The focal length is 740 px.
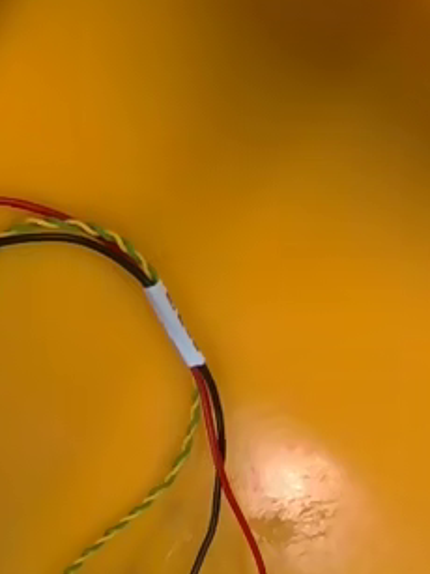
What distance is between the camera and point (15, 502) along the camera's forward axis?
0.627 ft

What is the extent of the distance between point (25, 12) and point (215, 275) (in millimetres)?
73

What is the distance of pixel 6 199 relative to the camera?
158 millimetres

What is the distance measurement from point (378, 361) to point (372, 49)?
3.09 inches

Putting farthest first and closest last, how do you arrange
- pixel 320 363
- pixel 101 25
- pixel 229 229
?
pixel 320 363, pixel 229 229, pixel 101 25

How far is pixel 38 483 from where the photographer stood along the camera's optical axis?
7.48 inches

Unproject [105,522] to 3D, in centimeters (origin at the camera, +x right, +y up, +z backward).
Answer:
(-3.0, -6.4, -20.0)

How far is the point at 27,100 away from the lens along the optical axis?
0.498 ft

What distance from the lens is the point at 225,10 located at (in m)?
0.154

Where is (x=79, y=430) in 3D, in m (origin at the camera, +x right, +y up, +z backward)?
(-0.035, -0.037, -0.186)

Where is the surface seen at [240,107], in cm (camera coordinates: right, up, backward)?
(0.5, 3.9, -16.3)

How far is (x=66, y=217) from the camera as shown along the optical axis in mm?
163

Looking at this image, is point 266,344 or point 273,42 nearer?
point 273,42

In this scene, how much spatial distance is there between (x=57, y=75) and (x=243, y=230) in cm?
5.6

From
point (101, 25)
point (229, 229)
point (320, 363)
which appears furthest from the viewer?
point (320, 363)

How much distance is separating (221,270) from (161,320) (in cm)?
1.9

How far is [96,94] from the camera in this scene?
155mm

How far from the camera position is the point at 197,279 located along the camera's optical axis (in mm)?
177

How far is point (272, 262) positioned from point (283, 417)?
4.4 cm

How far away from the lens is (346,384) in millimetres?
198

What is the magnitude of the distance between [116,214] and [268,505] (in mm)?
95

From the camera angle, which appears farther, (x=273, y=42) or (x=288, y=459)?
(x=288, y=459)
